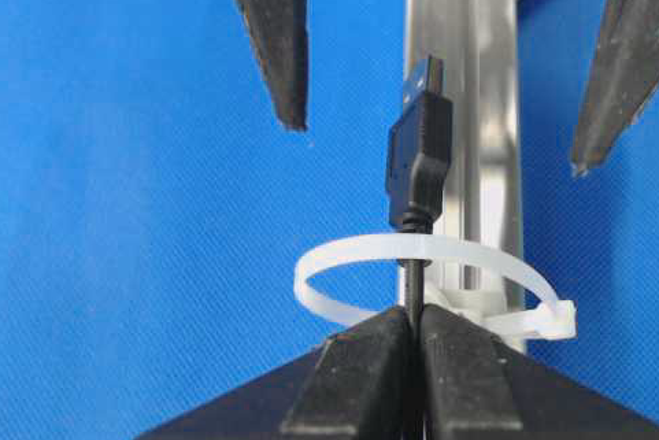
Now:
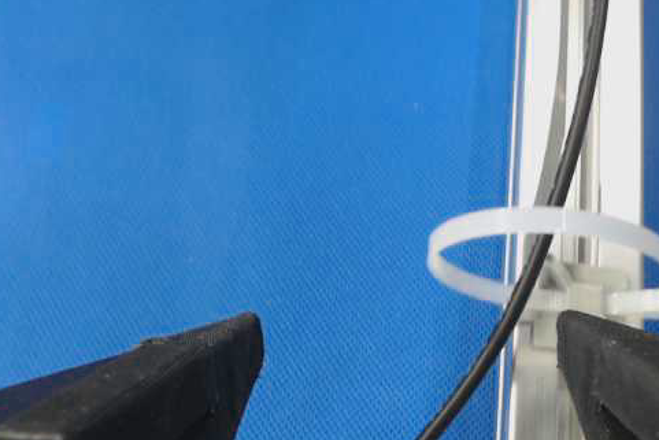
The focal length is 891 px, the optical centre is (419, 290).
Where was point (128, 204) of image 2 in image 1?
[29, 261]
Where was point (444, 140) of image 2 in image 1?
[339, 180]
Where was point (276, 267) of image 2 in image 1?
[176, 314]
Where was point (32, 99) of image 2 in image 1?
out of view
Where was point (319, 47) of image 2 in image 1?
[215, 97]
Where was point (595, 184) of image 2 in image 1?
[478, 213]
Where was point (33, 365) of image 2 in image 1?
out of view
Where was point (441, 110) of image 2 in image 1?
[336, 151]
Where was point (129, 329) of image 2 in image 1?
[31, 384]
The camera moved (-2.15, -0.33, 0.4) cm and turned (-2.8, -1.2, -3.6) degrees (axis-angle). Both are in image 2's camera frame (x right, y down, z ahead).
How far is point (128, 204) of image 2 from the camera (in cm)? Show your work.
Match in image 1: (29, 261)
Lens distortion: small
Without the rotation = (29, 261) rotated by (2.8, 1.2, 3.6) degrees = (54, 194)
Parallax in x = 54 - 128 = -74 px
Pixels from centre = 54 - 419 = -365 px
Depth = (focal length * move right - pixels from centre * move ahead) / parallax = (891 * (-2.15) - (-365) * 0.4) / (-74) = (-1915.65 - (-146)) / (-74) = -1769.65 / (-74) = 23.9 cm
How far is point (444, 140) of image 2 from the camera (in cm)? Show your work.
Match in image 1: (339, 180)
Lens distortion: small
Without the rotation = (339, 180) rotated by (2.8, 1.2, 3.6) degrees = (366, 131)
Parallax in x = 366 - 444 = -78 px
Pixels from centre = 366 - 419 = -53 px
Depth = (focal length * move right - pixels from centre * move ahead) / parallax = (891 * (-2.15) - (-53) * 0.4) / (-78) = (-1915.65 - (-21.2)) / (-78) = -1894.45 / (-78) = 24.3 cm
